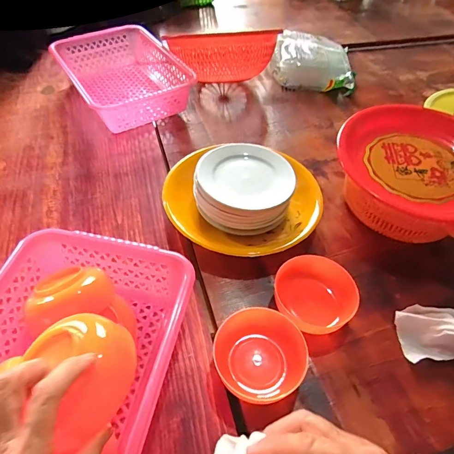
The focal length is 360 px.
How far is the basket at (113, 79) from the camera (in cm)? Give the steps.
Opposite edges: (49, 48), (195, 80)
Actual span ≈ 32.1 cm
Apparent span = √((195 - 49)² + (80 - 48)²) = 149 px
Distance = focal length × actual span / apparent span = 360 × 32.1 / 149 = 77.6 cm
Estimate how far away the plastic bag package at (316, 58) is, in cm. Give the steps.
Opposite edges: (268, 64), (354, 76)
Actual span ≈ 21.1 cm
Apparent span = √((354 - 268)² + (76 - 64)²) = 87 px
Distance = focal length × actual span / apparent span = 360 × 21.1 / 87 = 87.3 cm
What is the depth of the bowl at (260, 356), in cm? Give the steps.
Opposite edges: (260, 307), (260, 405)
Actual span ≈ 11.4 cm
Apparent span = 405 - 307 = 98 px
Distance = focal length × actual span / apparent span = 360 × 11.4 / 98 = 41.9 cm
